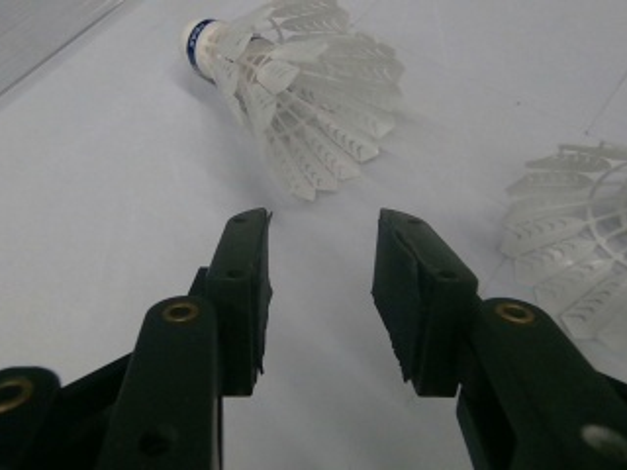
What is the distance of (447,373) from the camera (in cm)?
7.8

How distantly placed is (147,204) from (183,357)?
0.14 meters

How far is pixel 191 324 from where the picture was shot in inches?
2.68

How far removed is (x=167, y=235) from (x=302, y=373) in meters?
0.08

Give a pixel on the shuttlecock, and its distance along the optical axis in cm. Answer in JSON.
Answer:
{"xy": [306, 93], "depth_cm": 19.2}

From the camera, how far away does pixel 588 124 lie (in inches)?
7.36

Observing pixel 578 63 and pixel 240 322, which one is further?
pixel 578 63

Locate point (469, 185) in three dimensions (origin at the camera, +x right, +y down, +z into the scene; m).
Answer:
(0.063, -0.020, 0.177)

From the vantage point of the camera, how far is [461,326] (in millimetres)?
76

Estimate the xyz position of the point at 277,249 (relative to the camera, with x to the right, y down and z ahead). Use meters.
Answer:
(-0.015, 0.006, 0.168)

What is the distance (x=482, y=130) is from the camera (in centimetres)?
18.8

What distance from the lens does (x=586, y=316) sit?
0.500ft

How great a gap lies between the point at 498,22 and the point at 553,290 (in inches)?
5.45

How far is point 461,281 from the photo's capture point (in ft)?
0.24

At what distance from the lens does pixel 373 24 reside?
219mm

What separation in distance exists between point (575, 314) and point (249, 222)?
123 millimetres

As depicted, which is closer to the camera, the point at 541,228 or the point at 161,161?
the point at 541,228

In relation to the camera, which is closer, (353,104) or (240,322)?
(240,322)
